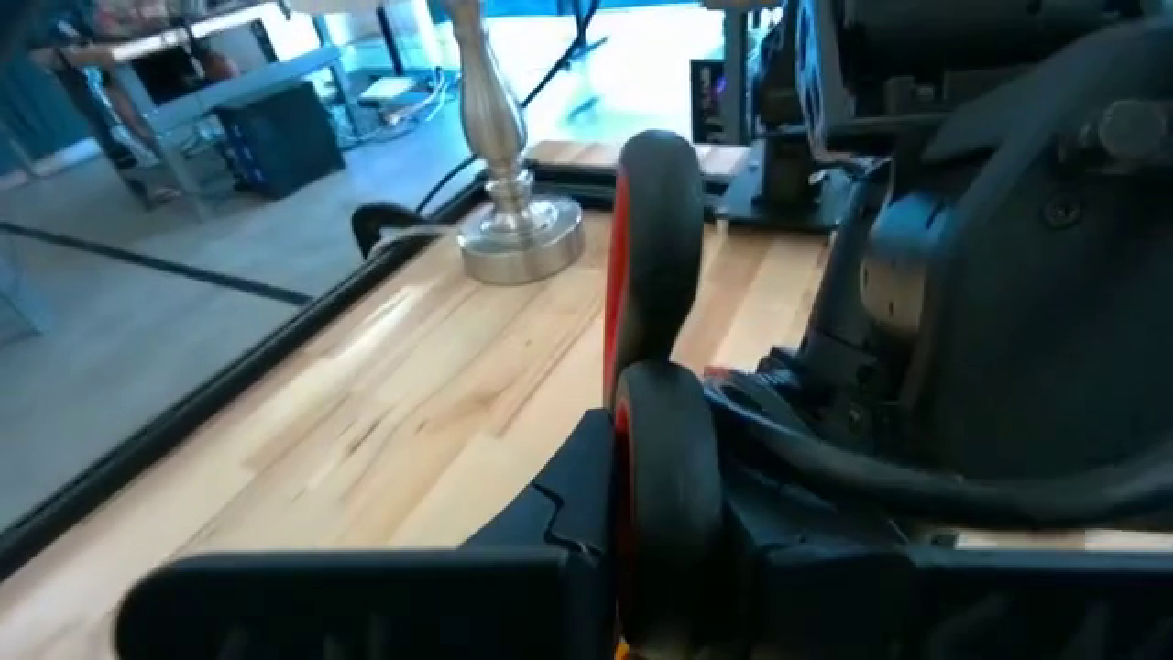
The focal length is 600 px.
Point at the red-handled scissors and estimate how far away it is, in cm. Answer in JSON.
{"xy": [653, 275], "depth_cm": 8.2}
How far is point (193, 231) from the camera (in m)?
2.884
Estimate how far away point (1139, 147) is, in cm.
8.4
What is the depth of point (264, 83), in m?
3.064
